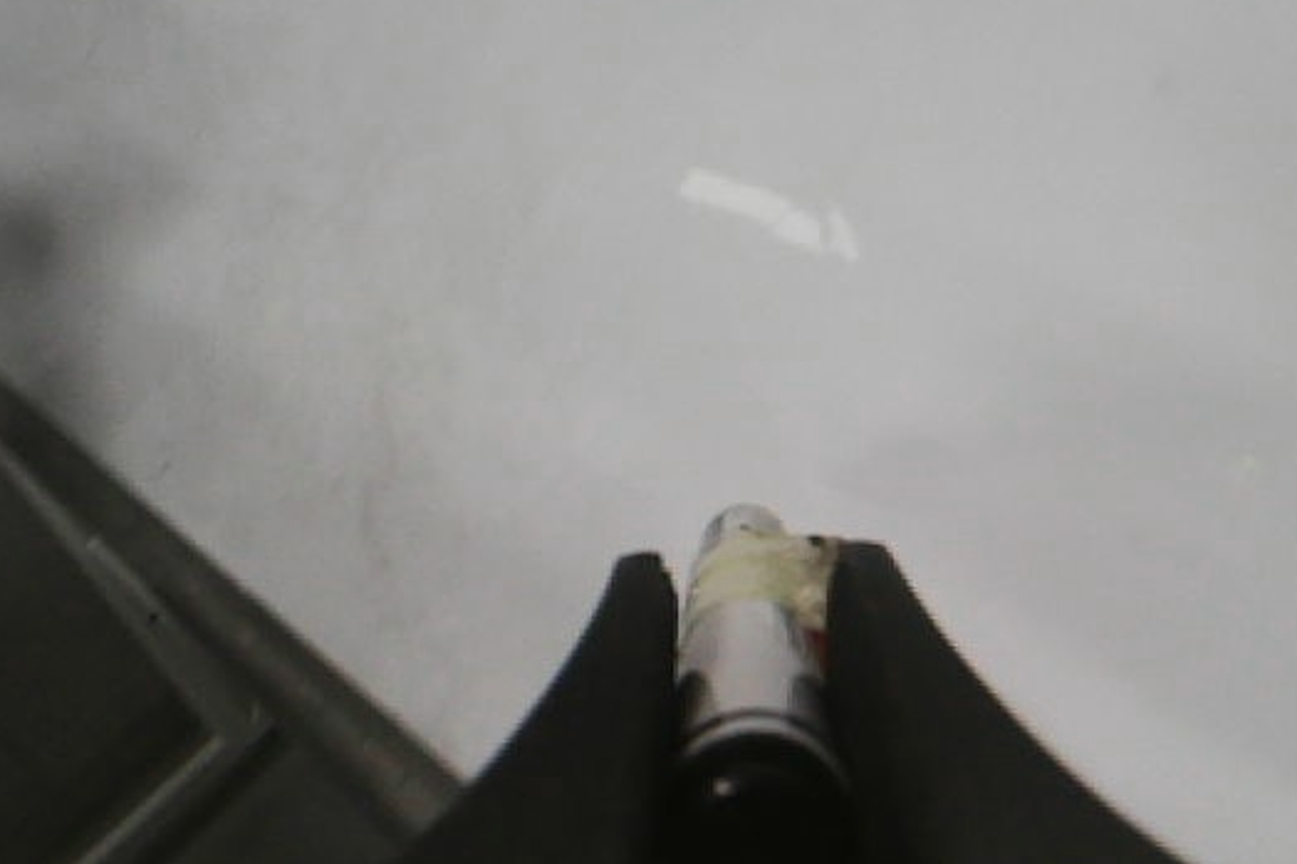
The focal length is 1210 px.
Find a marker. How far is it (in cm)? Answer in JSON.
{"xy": [758, 805], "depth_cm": 8.2}
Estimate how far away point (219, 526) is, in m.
0.386
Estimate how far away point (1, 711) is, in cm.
122.3
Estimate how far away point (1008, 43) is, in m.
0.233
